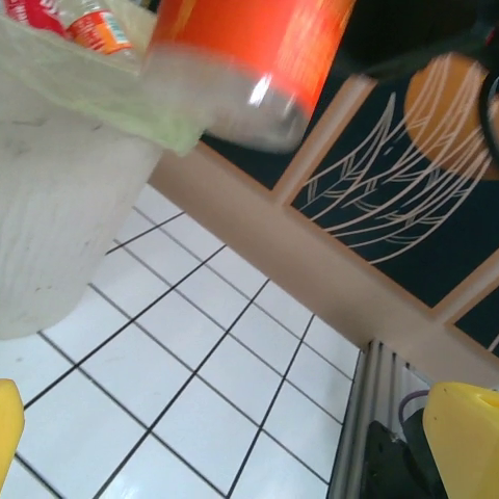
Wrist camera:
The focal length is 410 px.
Q: left/right + up/down from the tool axis to the bin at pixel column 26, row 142
Options: 12.4cm left, 1.9cm up | 12.4cm right, 1.9cm up
A: 12.4cm left, 1.9cm up
Q: What would it take, sideways and vertically, for the arm to point at the orange-label bottle at pixel column 285, row 41?
Options: 2.1cm left, 7.5cm down | 2.1cm left, 7.5cm up | 2.1cm right, 7.5cm down | 2.1cm right, 7.5cm up
A: 2.1cm right, 7.5cm up
Q: If the end effector travels 20cm straight along where it's pointed, does it stop short of the orange-label bottle at pixel column 285, row 41?
Options: Yes | No
A: No
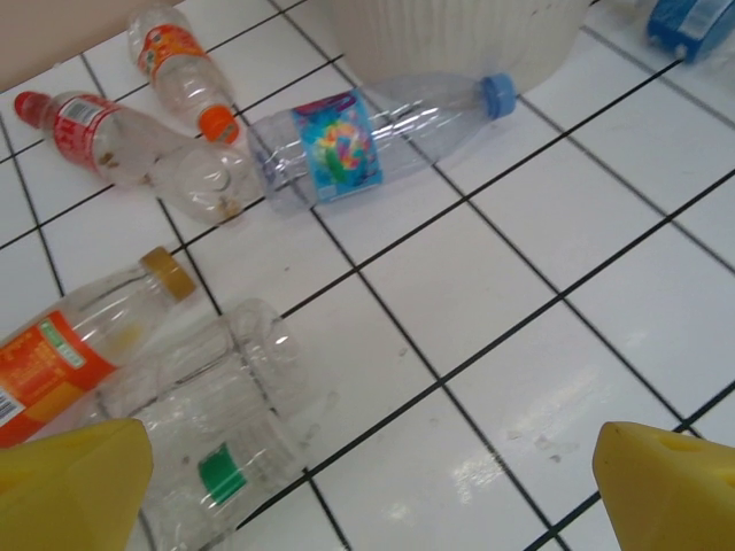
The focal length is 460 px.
Q: left/right + up/down from the tool axis to the blue-capped bottle at pixel column 333, row 148
Options: 2.4cm right, 1.6cm up | 2.4cm left, 1.6cm up
A: 2.4cm left, 1.6cm up
Q: What would it take, sideways and vertically, for the arm to point at the barcode at pixel column 697, row 22?
Options: 24.3cm right, 9.4cm down | 24.3cm left, 9.4cm down | 24.3cm right, 9.4cm up | 24.3cm left, 9.4cm up
A: 24.3cm right, 9.4cm up
Q: If the end effector travels 50cm straight along where it's pointed, does it stop short of the blue-capped bottle at pixel column 333, row 148?
Options: No | Yes
A: No
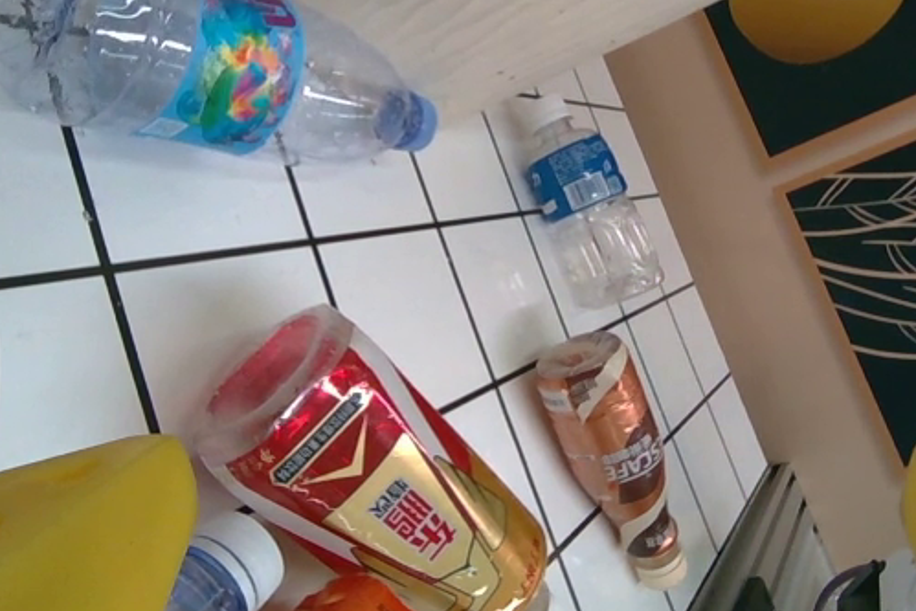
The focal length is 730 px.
Q: left/right + up/down from the tool axis to the bright-labelled bottle at pixel column 123, row 35
Options: 14.0cm right, 1.8cm up | 14.0cm left, 1.8cm up
A: 14.0cm left, 1.8cm up
Q: If the end effector travels 10cm straight along where it's pointed, does it stop short of the bright-labelled bottle at pixel column 123, row 35?
Options: No | Yes
A: Yes
